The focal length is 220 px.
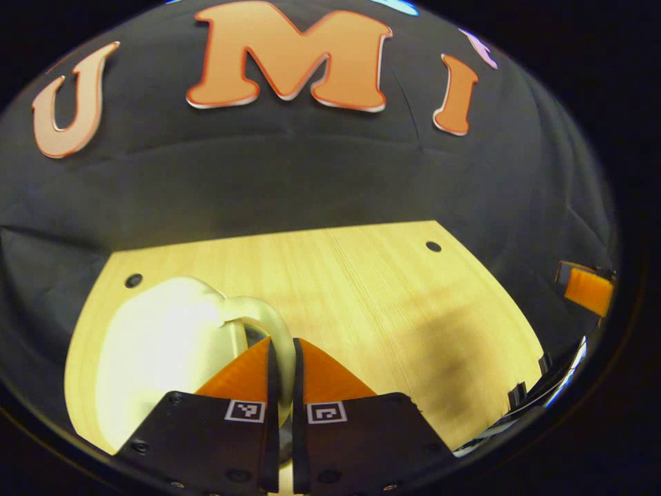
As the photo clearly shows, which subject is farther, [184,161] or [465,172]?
[465,172]

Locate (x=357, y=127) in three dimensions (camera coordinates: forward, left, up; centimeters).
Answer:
(40.3, -6.9, 28.6)

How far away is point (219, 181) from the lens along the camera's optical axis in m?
0.395

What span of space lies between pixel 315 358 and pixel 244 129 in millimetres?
414

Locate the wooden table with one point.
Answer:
(369,296)

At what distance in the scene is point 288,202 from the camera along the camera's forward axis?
0.498m

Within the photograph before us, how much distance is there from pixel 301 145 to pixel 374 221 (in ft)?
1.087

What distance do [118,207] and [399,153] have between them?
2.272 ft

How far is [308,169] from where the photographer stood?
445mm

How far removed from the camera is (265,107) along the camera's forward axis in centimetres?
31.2

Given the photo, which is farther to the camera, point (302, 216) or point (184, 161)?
point (302, 216)

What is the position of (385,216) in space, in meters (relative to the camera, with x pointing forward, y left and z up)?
(0.631, -0.166, 0.103)

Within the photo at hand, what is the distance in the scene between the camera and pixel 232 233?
0.522m

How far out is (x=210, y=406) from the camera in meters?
0.052

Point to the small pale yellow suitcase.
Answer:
[156,344]

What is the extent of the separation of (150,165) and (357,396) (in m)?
0.503

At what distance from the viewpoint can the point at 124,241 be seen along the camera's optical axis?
40.1 cm

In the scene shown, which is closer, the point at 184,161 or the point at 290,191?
the point at 184,161

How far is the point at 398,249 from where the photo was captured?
2.094ft
